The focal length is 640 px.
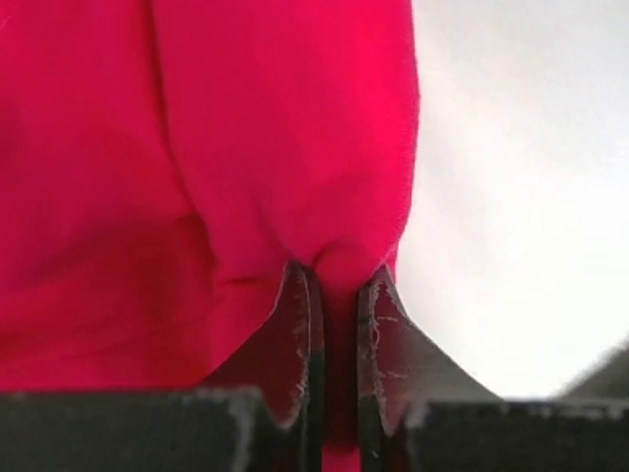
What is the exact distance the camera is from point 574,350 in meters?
0.211

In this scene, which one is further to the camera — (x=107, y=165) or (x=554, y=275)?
(x=554, y=275)

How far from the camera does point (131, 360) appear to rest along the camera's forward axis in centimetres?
17.4

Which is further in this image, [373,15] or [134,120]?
[134,120]

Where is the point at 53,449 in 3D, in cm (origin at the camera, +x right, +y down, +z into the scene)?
(-1.3, 1.1, 3.4)

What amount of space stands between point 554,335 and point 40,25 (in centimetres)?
17.7

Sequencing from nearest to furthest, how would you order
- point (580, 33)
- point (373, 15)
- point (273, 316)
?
point (273, 316)
point (373, 15)
point (580, 33)

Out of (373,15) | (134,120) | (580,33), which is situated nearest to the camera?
(373,15)

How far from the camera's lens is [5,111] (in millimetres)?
159

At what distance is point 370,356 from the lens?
0.093m

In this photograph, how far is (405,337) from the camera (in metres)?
0.100

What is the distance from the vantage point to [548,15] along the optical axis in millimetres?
187

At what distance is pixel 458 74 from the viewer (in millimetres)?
186

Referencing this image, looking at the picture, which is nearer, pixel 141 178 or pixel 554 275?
pixel 141 178

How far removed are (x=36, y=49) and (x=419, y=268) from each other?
0.396 feet

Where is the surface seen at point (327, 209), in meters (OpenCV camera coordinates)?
(0.003, -0.006, 0.140)

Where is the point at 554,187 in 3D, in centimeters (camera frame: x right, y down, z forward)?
(7.7, -1.6, 19.8)

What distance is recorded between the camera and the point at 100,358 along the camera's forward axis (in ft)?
0.569

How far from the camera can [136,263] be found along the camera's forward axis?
0.170 m

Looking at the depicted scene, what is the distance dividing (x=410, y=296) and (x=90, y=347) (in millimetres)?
92

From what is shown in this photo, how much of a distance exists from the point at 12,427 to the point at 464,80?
0.567 feet

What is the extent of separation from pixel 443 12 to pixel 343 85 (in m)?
0.060

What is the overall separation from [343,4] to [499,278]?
10.4 centimetres
